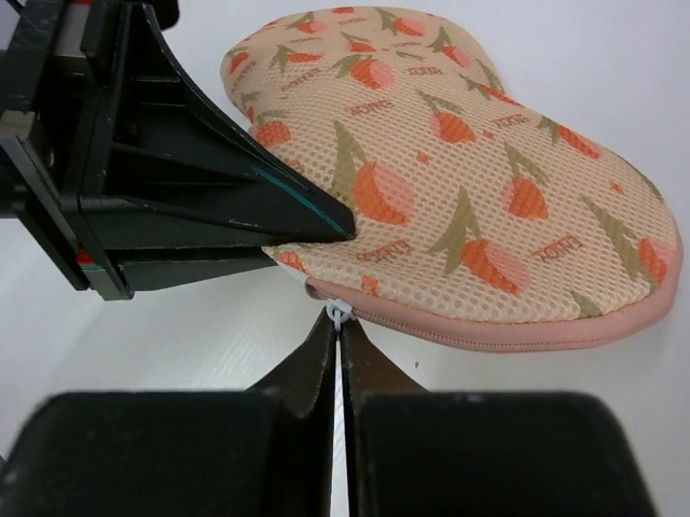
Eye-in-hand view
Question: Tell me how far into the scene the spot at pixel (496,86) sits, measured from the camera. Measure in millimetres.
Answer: 280mm.

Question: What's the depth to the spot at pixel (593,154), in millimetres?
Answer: 209mm.

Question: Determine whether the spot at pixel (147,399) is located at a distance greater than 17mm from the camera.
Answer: Yes.

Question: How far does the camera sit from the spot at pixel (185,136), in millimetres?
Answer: 148mm.

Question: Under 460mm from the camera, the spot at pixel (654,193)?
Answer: Yes.

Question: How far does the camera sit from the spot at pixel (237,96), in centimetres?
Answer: 21.8cm.

